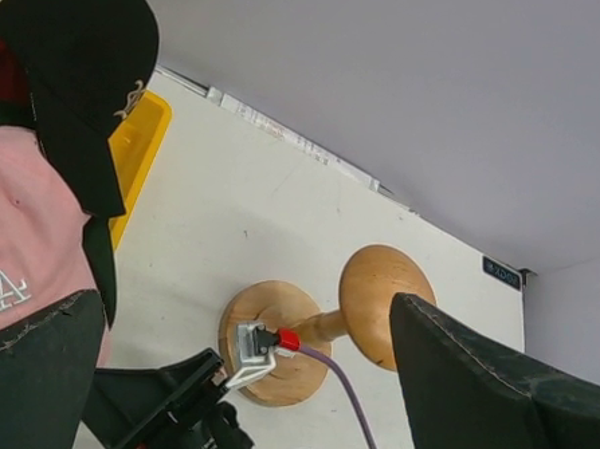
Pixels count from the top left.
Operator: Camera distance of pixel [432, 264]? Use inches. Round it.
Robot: About 35 in.
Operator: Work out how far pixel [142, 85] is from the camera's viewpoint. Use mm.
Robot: About 487 mm.
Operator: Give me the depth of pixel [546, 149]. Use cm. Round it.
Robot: About 77 cm.
